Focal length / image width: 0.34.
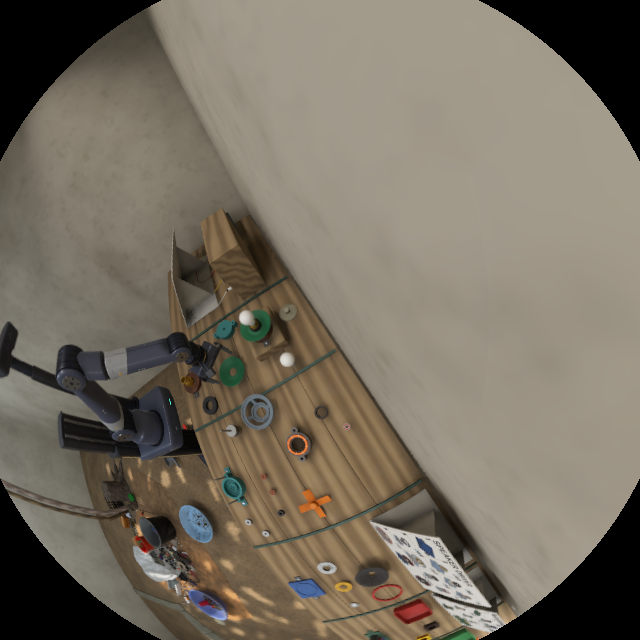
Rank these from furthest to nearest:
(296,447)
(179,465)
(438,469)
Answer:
(179,465) → (296,447) → (438,469)

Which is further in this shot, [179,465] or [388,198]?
[179,465]

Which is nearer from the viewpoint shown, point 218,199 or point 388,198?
point 388,198

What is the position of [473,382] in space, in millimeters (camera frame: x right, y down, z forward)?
(74, 30, 82)

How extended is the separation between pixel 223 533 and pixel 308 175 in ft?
7.179

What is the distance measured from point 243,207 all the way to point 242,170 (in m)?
0.853

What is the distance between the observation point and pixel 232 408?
0.671 meters

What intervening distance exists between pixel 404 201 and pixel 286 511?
0.786 meters

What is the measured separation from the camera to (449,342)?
8.9cm

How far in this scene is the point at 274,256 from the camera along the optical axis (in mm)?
930

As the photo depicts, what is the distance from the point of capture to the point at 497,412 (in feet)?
0.229

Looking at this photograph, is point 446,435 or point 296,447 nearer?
point 446,435

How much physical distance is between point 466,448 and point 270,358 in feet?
2.195

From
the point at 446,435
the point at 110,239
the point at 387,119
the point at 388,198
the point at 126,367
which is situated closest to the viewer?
the point at 387,119

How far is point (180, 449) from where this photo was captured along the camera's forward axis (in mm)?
858

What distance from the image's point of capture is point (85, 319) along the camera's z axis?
87.5 cm

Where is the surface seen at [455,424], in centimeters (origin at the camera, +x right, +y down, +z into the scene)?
(10.0, 7.7, 12.4)

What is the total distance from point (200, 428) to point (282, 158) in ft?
2.786

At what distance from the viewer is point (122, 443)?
53.5cm

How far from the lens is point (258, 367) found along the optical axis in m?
0.718

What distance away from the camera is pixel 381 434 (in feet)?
1.806

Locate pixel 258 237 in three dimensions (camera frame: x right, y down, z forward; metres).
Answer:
(-0.316, -0.423, 1.019)

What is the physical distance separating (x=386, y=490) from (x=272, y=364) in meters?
0.554
